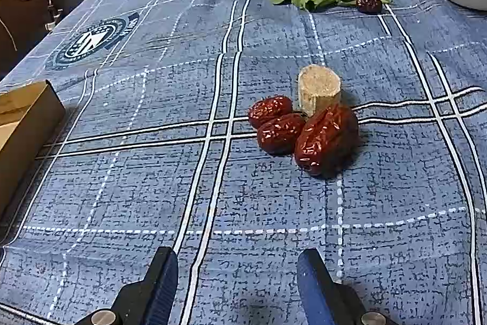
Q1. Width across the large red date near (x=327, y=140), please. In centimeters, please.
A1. 3.0cm

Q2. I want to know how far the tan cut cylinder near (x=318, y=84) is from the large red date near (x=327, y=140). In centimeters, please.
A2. 5.0cm

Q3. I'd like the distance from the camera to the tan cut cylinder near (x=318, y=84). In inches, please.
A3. 7.8in

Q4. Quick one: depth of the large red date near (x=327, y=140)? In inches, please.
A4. 6.5in

